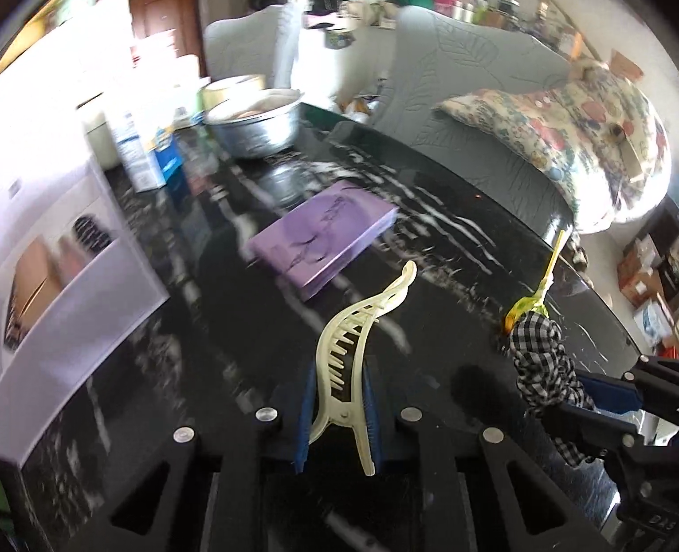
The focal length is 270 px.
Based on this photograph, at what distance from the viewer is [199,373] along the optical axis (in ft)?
0.41

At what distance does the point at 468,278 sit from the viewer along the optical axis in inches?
6.71

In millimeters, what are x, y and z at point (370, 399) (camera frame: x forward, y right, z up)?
(86, 11, -42)

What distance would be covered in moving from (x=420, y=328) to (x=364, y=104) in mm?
1902

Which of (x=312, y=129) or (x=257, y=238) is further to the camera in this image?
(x=312, y=129)

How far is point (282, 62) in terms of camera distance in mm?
410

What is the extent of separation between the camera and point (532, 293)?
166 millimetres

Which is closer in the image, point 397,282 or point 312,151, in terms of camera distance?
point 397,282

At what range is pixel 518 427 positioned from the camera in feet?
0.36

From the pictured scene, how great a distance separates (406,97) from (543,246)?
0.36 meters

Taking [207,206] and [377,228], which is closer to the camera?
[377,228]

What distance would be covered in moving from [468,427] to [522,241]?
0.547 feet

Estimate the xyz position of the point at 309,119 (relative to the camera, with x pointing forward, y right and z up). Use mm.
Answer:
(320, -39, 210)

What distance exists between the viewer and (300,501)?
0.09 meters

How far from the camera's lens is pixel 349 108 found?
5.577ft

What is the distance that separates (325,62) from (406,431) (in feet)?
7.28

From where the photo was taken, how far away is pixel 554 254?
13.3cm

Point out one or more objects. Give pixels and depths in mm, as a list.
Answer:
- flat purple box [323,240]: 162 mm
- cream plastic hair clip [355,368]: 108 mm
- glossy black marble table [425,275]: 170 mm
